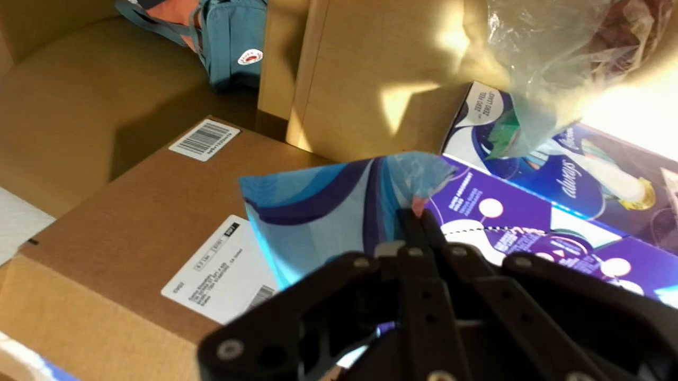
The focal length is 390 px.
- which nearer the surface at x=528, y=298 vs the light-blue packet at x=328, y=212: surface at x=528, y=298
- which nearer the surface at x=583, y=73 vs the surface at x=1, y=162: surface at x=583, y=73
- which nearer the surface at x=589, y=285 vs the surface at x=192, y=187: surface at x=589, y=285
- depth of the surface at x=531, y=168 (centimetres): 27.2
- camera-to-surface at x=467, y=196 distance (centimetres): 27.0
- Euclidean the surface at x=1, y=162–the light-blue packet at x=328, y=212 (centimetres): 83.0
